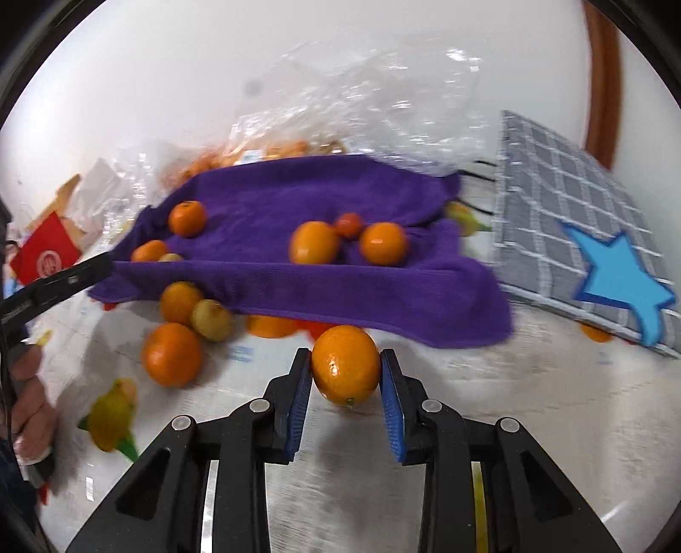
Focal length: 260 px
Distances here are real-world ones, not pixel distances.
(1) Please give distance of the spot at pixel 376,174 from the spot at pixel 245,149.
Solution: 25.5 cm.
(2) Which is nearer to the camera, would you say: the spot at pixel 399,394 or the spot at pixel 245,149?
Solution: The spot at pixel 399,394.
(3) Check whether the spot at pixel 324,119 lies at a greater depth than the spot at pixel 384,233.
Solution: Yes.
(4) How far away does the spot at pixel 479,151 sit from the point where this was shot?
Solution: 22.8 cm.
